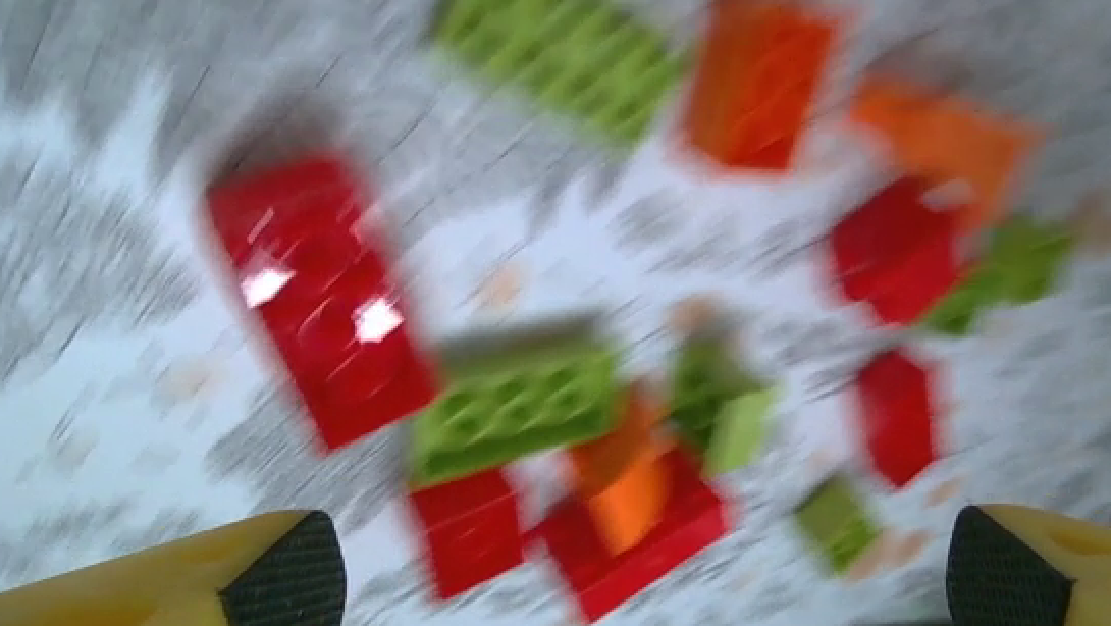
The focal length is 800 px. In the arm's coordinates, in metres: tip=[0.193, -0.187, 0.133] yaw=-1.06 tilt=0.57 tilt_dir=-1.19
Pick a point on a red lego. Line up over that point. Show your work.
Red lego: pixel (292, 227)
Where the gripper would land: (379, 215)
Gap right in the image ≈ -0.017 m
Gap up in the image ≈ 0.003 m
Image right, in the arm's axes = (cos(yaw), sin(yaw)) = (cos(-1.06), sin(-1.06)) = (0.489, -0.872)
Image up, in the arm's axes = (-sin(yaw), cos(yaw)) = (0.872, 0.489)
Move = gap right × image right + gap up × image up = -0.017 × (0.489, -0.872) + 0.003 × (0.872, 0.489) = (-0.006, 0.016) m
Target = tip + move = (0.193, -0.187) + (-0.006, 0.016) = (0.187, -0.171) m
Distance to move = √((-0.006)² + 0.016²) = 0.017 m
Lined up before moving (within 0.02 m)? 0.017 < 0.02, so yes
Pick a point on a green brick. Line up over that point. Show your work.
Green brick: pixel (547, 33)
Where the gripper would land: (379, 215)
Gap right in the image ≈ 0.048 m
Gap up in the image ≈ 0.029 m
Image right, in the arm's axes = (cos(yaw), sin(yaw)) = (cos(-1.06), sin(-1.06)) = (0.489, -0.872)
Image up, in the arm's axes = (-sin(yaw), cos(yaw)) = (0.872, 0.489)
Move = gap right × image right + gap up × image up = 0.048 × (0.489, -0.872) + 0.029 × (0.872, 0.489) = (0.049, -0.028) m
Target = tip + move = (0.193, -0.187) + (0.049, -0.028) = (0.242, -0.215) m
Distance to move = √(0.049² + (-0.028)²) = 0.056 m
Lined up before moving (within 0.02 m)? 0.056 ≥ 0.02, so no
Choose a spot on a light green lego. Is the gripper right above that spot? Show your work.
Light green lego: pixel (836, 527)
Where the gripper would land: (379, 215)
Gap right in the image ≈ 0.166 m
Gap up in the image ≈ -0.201 m
Image right, in the arm's axes = (cos(yaw), sin(yaw)) = (cos(-1.06), sin(-1.06)) = (0.489, -0.872)
Image up, in the arm's axes = (-sin(yaw), cos(yaw)) = (0.872, 0.489)
Move = gap right × image right + gap up × image up = 0.166 × (0.489, -0.872) + (-0.201) × (0.872, 0.489) = (-0.094, -0.243) m
Target = tip + move = (0.193, -0.187) + (-0.094, -0.243) = (0.099, -0.430) m
Distance to move = √((-0.094)² + (-0.243)²) = 0.261 m
Lined up (within 0.02 m)? 0.261 ≥ 0.02, so no
